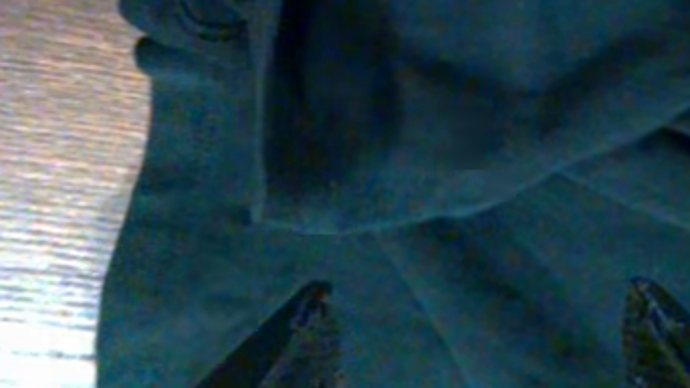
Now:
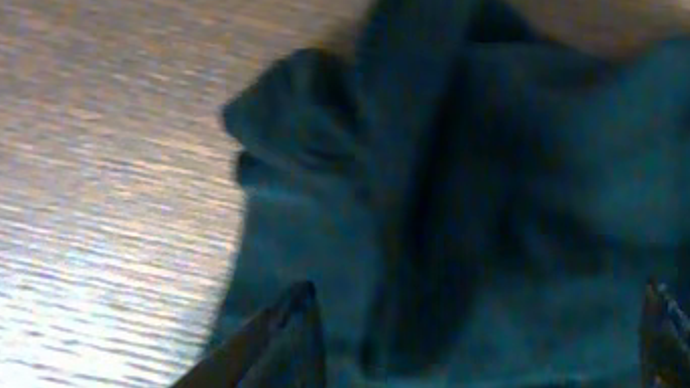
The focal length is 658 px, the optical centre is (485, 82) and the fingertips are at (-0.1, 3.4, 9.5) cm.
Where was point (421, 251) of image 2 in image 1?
[302, 97]
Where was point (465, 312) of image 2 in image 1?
[352, 157]
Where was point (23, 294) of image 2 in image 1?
out of view
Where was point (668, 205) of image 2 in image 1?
[534, 53]
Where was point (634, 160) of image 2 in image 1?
[502, 14]
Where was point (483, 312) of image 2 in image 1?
[368, 156]
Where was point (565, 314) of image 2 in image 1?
[444, 154]
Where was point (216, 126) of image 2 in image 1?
[116, 21]
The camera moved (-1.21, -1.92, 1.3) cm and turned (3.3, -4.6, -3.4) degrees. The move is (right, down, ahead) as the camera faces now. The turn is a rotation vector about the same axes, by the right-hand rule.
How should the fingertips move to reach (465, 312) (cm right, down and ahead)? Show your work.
Match in image 1: (352, 157)
Lens distortion: small
With the camera's turn undone = (352, 157) rotated by (-3.3, 4.6, 3.4) degrees = (400, 188)
Shift in y = 188 − 312 = -124 px
Pixels from centre = 188 − 82 = 106 px
Depth = (focal length × move down − pixels from centre × move ahead) ÷ shift = (658 × (-1.92) − 106 × 1.3) ÷ (-124) = (-1263.36 − 137.8) ÷ (-124) = -1401.16 ÷ (-124) = 11.3 cm
Right of the camera = (x − centre x) × depth ÷ focal length = (465 − 485) × 11.3 ÷ 658 = -0.3 cm
Down from the camera = (y − centre y) × depth ÷ focal length = (312 − 82) × 11.3 ÷ 658 = 3.9 cm
Offset = (right, down, depth) − fingertips = (-0.3, 3.9, 11.3) − (-0.1, 3.4, 9.5) = (-0.2, 0.5, 1.8) cm
Is that point where the fingertips would close? maybe
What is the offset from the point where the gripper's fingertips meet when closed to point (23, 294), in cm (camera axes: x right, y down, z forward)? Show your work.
Match in image 1: out of view, so can't triangulate
Estimated depth ≈ 14.3 cm
Right of the camera ≈ -10.2 cm
Down from the camera ≈ 4.7 cm
Offset = (right, down, depth) − fingertips = (-10.2, 4.7, 14.3) − (-0.1, 3.4, 9.5) = (-10.1, 1.3, 4.8) cm
Is that point where the fingertips would close? no
